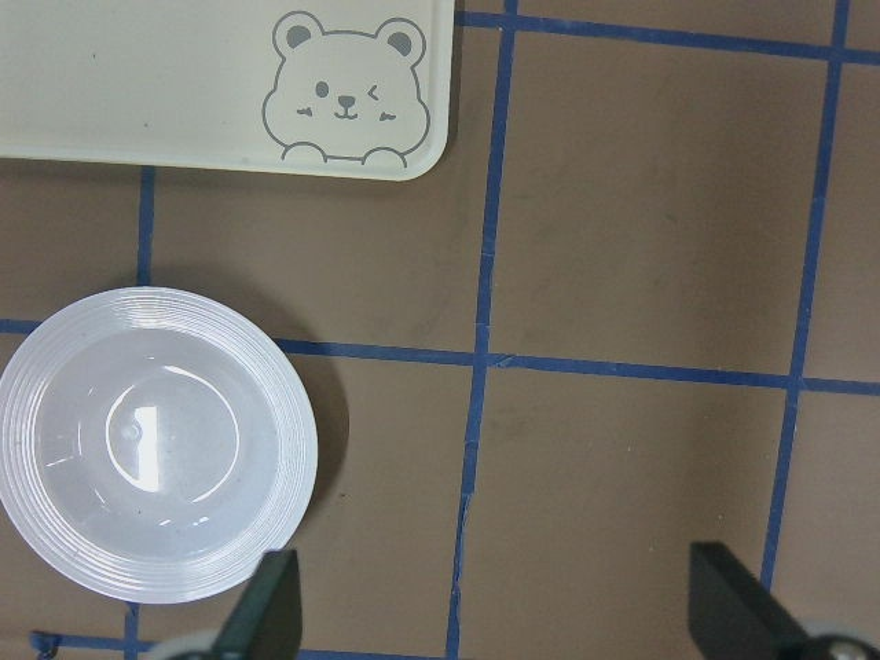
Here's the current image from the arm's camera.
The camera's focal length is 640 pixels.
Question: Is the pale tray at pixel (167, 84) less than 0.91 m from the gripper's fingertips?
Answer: yes

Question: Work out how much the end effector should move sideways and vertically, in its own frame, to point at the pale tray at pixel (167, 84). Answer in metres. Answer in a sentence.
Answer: To line the gripper up with the pale tray at pixel (167, 84) in its own frame, it should move 0.205 m to the left and 0.202 m up.

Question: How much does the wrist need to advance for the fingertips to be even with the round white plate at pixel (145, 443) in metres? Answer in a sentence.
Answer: For the fingertips to be even with the round white plate at pixel (145, 443), the arm must advance 0.302 m.

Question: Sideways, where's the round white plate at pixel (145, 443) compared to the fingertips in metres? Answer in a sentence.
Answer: Lining my fingers up with the round white plate at pixel (145, 443) takes a sideways move of 0.231 m to the left.

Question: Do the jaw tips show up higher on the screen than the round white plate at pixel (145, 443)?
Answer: No.

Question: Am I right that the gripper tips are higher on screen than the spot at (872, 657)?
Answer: Yes.

